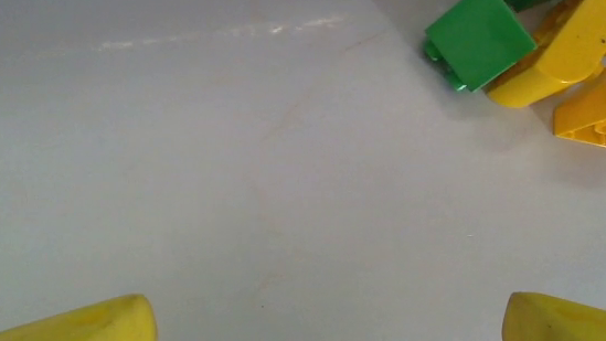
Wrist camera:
Sharing only one half of the picture, right or left, which half would mostly show the curved yellow lego at pixel (580, 31)?
A) right
B) left
-> A)
Fill the blank with left or right so the sentence is incorrect for the camera view: 'The gripper is not to the ___ of the curved yellow lego at pixel (580, 31).'
A) right
B) left
-> B)
